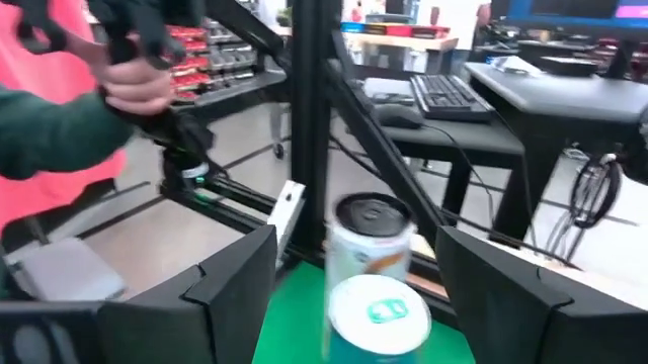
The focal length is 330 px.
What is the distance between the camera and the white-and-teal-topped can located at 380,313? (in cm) 17.0
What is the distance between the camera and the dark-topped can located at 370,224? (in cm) 21.5
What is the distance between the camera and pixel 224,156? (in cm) 273.8
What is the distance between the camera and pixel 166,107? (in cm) 43.0
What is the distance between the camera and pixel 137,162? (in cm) 255.4
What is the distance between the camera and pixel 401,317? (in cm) 16.8
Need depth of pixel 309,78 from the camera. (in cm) 31.5
